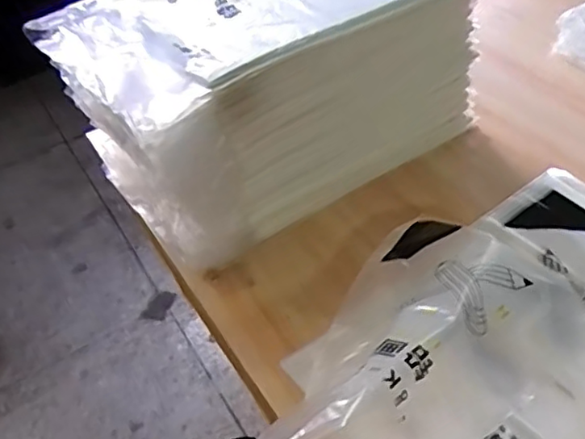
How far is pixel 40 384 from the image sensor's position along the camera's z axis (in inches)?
65.19

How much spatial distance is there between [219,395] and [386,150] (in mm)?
988

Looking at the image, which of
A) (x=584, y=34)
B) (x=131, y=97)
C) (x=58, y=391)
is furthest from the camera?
(x=58, y=391)

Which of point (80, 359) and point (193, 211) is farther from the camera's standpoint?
point (80, 359)

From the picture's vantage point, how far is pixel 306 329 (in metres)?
0.734

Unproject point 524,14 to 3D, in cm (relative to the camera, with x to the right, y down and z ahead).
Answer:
(46.7, -41.3, 120.8)

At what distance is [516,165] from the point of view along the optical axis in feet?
2.792

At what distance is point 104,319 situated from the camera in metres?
1.771

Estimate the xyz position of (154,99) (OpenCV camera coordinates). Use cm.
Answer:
(-13.0, -11.4, 60.7)

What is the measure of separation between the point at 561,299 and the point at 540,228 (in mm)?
174

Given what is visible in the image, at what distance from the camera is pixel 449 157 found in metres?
0.874

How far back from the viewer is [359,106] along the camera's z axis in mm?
750

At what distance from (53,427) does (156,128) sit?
1.234 m

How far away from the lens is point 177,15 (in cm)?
72.4

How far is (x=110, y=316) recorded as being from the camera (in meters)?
1.765

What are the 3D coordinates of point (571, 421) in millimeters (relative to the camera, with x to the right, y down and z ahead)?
(270, 196, 567)

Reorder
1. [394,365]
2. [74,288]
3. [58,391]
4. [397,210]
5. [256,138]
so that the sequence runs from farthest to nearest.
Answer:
[74,288]
[58,391]
[397,210]
[256,138]
[394,365]

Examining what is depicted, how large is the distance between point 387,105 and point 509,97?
0.266 meters

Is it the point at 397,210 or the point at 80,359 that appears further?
the point at 80,359

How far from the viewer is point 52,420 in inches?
62.89

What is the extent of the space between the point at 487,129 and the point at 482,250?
0.360m

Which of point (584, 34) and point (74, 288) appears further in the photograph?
point (74, 288)

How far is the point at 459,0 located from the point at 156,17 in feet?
1.157
